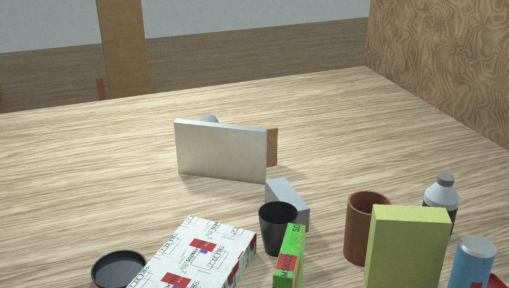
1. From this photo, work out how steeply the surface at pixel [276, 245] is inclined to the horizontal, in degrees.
81°
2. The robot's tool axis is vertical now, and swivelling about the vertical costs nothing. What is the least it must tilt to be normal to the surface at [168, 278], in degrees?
0°
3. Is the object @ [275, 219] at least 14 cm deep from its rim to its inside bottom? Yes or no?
no
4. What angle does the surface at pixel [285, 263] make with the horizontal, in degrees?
0°
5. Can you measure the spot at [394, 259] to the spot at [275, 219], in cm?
24 cm
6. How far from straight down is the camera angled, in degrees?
62°
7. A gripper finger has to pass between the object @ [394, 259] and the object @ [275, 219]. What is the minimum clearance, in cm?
13 cm
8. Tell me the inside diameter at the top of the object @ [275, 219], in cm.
7 cm
